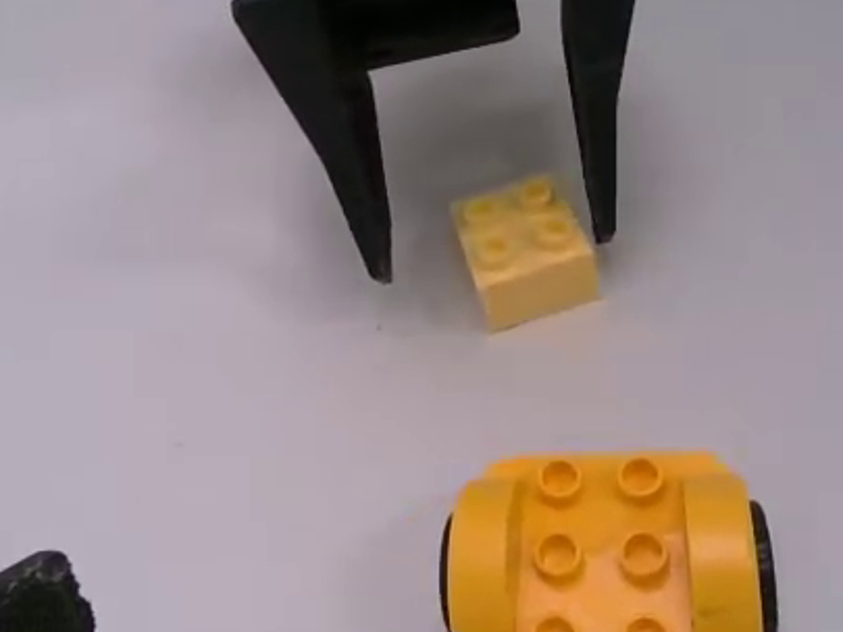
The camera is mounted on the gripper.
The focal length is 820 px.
Input: Someone sharing the camera's viewpoint is told to glance toward the yellow car. With 12 o'clock straight ahead, should they glance nearer 9 o'clock or 3 o'clock?
Output: 3 o'clock
Input: Which vertical rule-of-thirds line is the yellow car farther from: left or right?
Output: left
Input: Suppose you tipped the photo onto its side so its top edge faced right. Which of the yellow car or the pale yellow block @ column 525, row 244 would sit nearer the right edge?
Output: the pale yellow block
